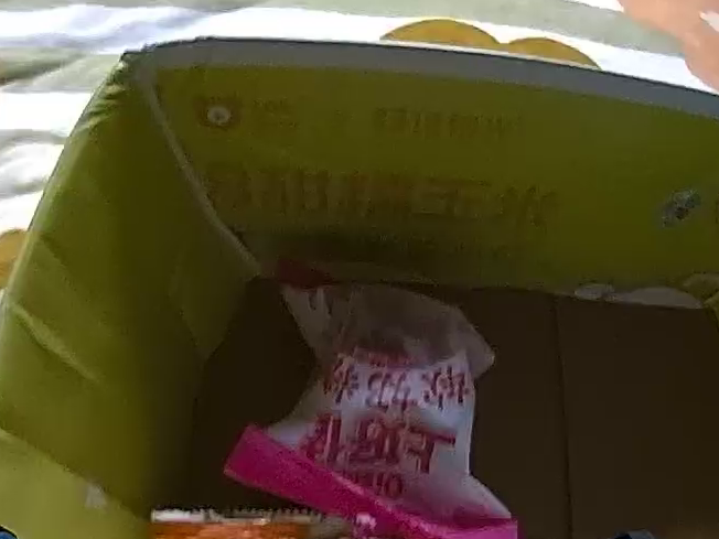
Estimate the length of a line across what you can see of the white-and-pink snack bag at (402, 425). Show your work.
Real size: about 8.7 cm
Endpoints: (367, 528), (445, 303)
Apparent size = sqrt((445 - 367)^2 + (528 - 303)^2) = 238 px
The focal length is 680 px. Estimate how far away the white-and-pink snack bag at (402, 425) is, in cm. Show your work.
Distance = focal length * real size / apparent size = 680 * 8.7 / 238 = 24.9 cm
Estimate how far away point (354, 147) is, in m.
0.246
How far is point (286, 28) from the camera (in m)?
0.732
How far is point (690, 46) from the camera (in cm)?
75.3
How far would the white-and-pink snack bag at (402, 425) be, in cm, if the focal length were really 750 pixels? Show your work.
Distance = focal length * real size / apparent size = 750 * 8.7 / 238 = 27.4 cm
